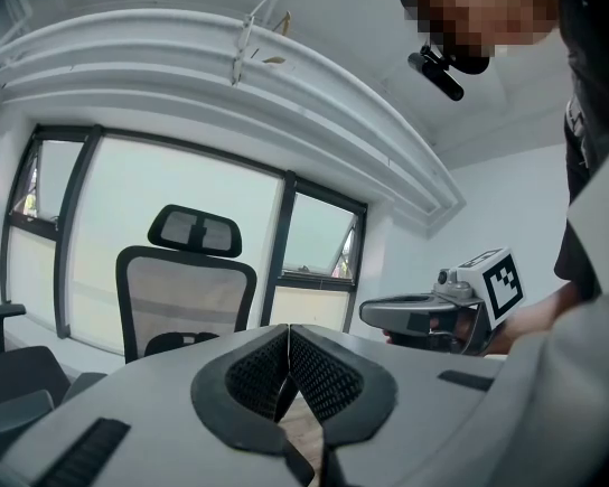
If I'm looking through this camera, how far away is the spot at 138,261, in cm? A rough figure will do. 42 centimeters
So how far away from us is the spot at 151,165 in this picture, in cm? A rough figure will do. 93 centimeters
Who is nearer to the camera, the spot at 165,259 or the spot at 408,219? the spot at 165,259
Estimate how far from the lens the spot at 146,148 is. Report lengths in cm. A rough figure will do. 89 centimeters
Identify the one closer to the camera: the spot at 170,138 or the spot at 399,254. the spot at 170,138
